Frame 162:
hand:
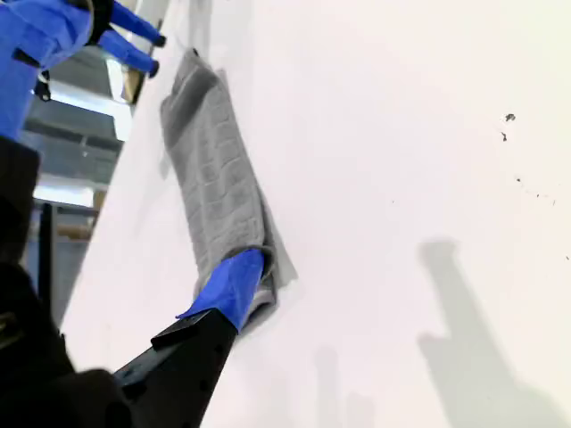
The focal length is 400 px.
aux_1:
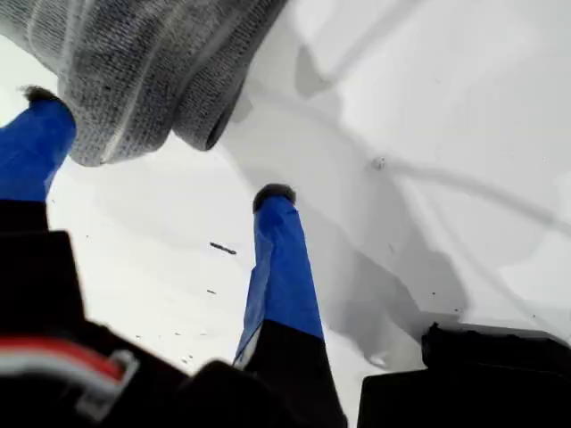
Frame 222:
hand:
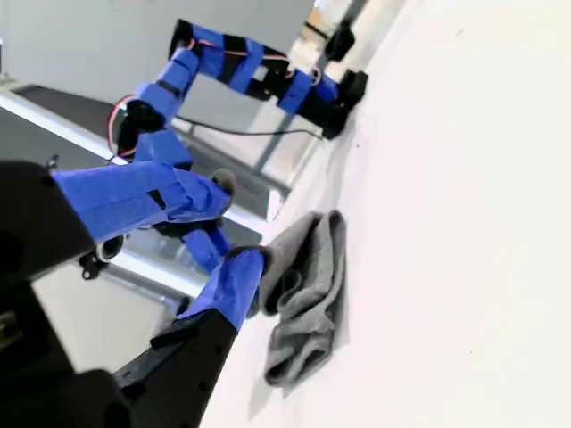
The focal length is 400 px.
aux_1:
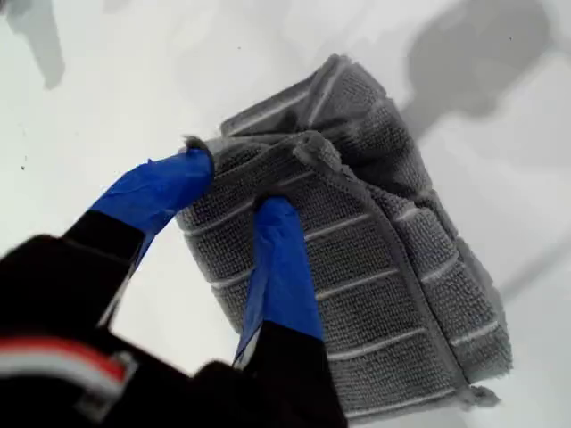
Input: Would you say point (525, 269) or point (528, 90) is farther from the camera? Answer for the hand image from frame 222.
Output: The farther one is point (528, 90).
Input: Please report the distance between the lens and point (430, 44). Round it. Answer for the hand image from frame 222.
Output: Approximately 0.44 meters.
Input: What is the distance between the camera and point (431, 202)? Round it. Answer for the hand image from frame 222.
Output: Estimated at 0.29 meters.
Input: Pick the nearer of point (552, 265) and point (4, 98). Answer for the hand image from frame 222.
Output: It's point (552, 265).
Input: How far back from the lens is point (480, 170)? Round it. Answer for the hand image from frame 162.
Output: About 0.19 meters.
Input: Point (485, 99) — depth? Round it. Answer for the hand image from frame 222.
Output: It's roughly 0.29 meters from the lens.
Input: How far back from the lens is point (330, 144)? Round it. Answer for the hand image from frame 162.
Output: Estimated at 0.29 meters.
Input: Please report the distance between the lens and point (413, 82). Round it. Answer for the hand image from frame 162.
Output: Close to 0.23 meters.
